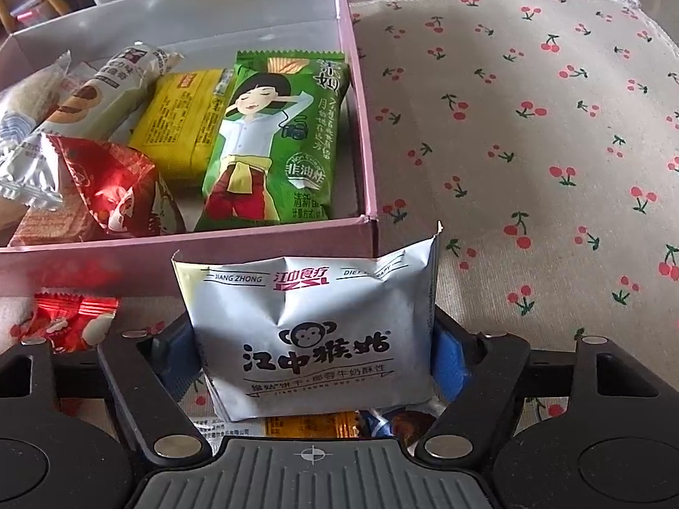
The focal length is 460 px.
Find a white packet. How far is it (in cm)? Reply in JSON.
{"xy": [294, 336], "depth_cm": 10.3}
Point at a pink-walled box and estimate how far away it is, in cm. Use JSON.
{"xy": [287, 7], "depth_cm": 28.2}
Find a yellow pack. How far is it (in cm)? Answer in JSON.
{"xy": [177, 127], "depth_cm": 21.3}
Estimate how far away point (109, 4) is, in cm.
26.9
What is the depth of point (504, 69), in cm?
24.3
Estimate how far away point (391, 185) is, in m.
0.206
